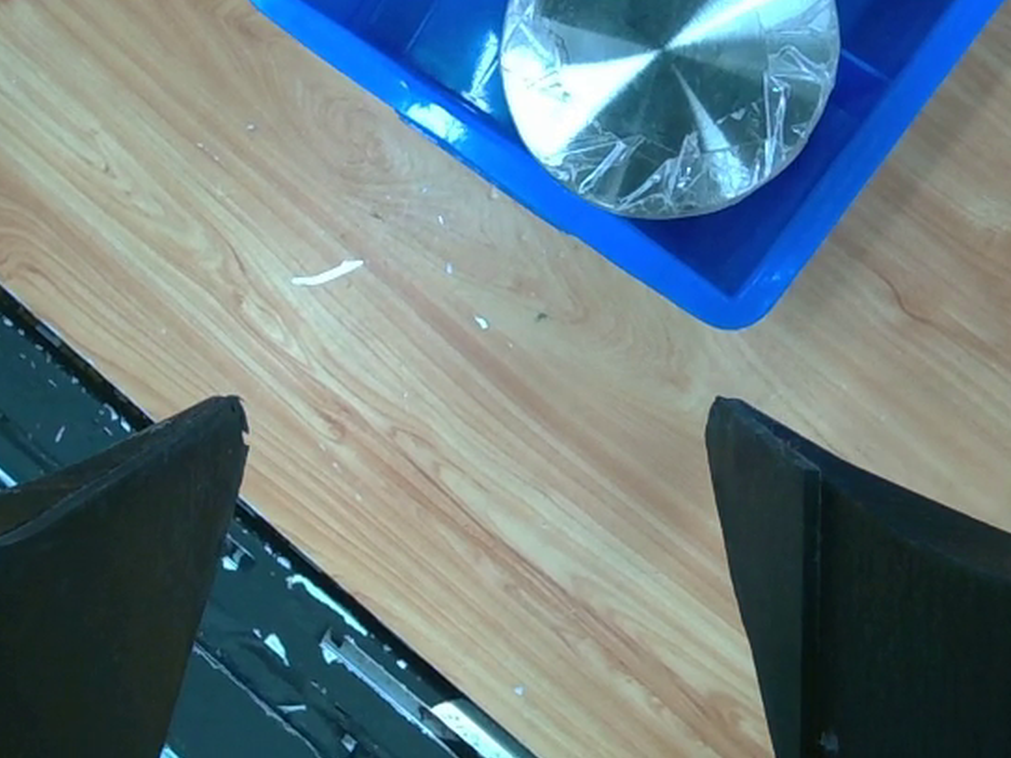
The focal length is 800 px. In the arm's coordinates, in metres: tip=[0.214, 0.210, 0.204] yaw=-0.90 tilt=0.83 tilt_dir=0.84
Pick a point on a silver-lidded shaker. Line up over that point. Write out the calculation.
Silver-lidded shaker: pixel (671, 45)
Going straight down, the gripper lands at: (574, 336)
Offset right in the picture: about 0.036 m
Offset up in the picture: about 0.072 m
Picture right, in the arm's axes = (cos(yaw), sin(yaw)) = (cos(-0.90), sin(-0.90)) = (0.622, -0.783)
Picture up, in the arm's axes = (-sin(yaw), cos(yaw)) = (0.783, 0.622)
Move = offset right * picture right + offset up * picture up = 0.036 * (0.622, -0.783) + 0.072 * (0.783, 0.622) = (0.079, 0.017) m
Goal = tip + move = (0.214, 0.210) + (0.079, 0.017) = (0.293, 0.227) m
Distance to move = sqrt(0.079^2 + 0.017^2) = 0.081 m
Lined up already (within 0.02 m)? 0.081 >= 0.02, so no
